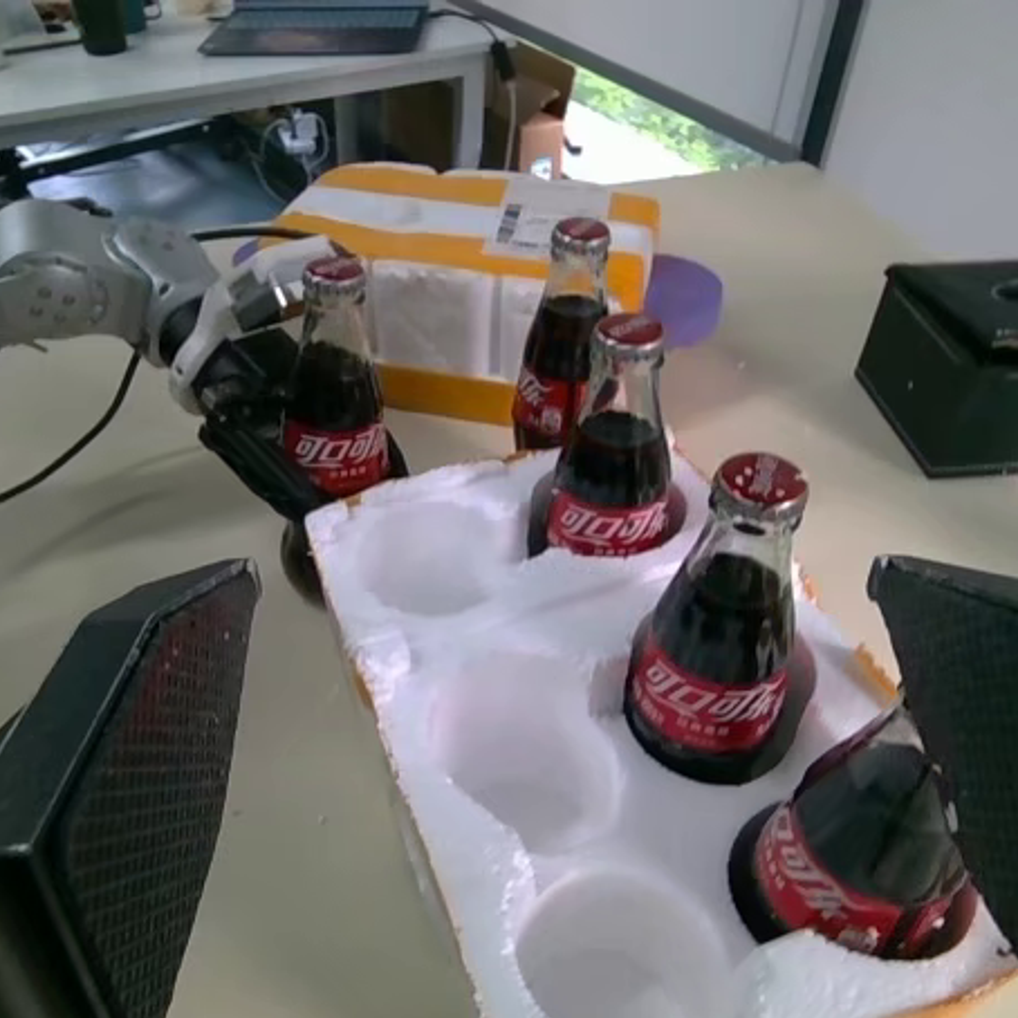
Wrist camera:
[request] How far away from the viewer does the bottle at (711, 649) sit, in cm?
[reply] 28 centimetres
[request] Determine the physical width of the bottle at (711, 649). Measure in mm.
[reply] 45 millimetres
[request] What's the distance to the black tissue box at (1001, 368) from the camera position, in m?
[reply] 0.50 metres
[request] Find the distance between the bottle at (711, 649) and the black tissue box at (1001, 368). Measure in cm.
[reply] 34 centimetres
